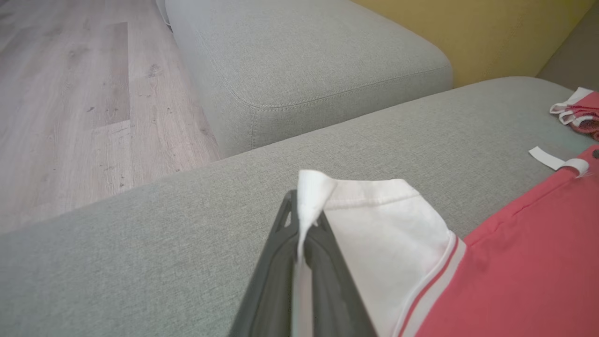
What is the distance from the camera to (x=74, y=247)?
17.8 cm

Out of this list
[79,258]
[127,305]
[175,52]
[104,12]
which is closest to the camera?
[127,305]

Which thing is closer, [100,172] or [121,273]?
[121,273]

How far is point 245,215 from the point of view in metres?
0.195

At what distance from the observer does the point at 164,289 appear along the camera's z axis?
155 millimetres

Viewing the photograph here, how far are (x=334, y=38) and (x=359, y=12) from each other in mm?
238

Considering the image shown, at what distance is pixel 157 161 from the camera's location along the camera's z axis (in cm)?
72.6

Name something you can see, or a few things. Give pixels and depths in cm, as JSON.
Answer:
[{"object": "grey sofa seat", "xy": [140, 243], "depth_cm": 17.9}, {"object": "red jersey", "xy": [529, 262], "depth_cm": 16.6}]

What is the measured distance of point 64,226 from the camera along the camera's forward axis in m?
0.196

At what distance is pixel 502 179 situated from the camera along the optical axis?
0.222 metres

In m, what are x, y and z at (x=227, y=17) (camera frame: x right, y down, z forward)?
(-0.180, -0.401, 0.555)

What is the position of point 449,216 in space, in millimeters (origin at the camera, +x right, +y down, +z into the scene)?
(129, 33, 193)

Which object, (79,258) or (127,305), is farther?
(79,258)

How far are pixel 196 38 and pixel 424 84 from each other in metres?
0.551

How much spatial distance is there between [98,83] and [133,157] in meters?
0.588

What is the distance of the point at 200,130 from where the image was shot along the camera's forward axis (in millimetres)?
825

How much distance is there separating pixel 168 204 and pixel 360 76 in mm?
392

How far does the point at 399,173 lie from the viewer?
0.227 meters
